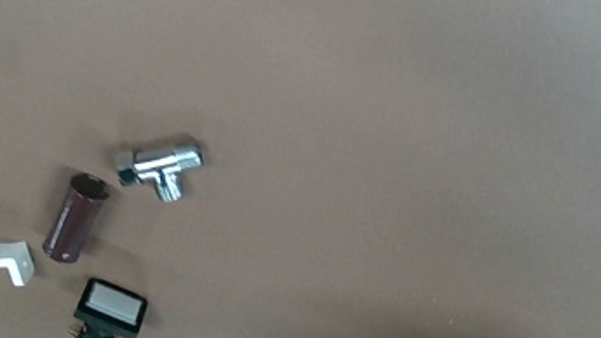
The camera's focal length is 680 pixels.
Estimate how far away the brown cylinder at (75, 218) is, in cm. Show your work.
True size ≈ 6.7 cm
Edges: (58, 262), (93, 177)
Apparent size = √((93 − 58)² + (262 − 177)²) = 92 px
Distance from the camera = focal length × true size / apparent size = 680 × 6.7 / 92 = 49.5 cm
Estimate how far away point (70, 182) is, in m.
0.474
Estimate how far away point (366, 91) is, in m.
0.461
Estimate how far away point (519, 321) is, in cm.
53.7
